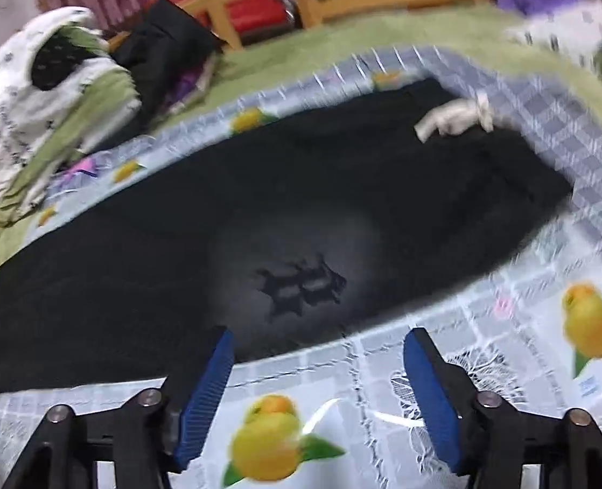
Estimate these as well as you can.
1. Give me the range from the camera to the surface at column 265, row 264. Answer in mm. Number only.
279
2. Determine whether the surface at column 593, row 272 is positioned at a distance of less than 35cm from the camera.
Yes.
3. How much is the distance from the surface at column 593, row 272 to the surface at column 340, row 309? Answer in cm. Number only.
21
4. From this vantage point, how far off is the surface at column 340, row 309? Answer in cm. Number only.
24
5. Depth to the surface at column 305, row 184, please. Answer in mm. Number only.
330
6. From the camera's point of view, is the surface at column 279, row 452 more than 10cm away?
Yes.
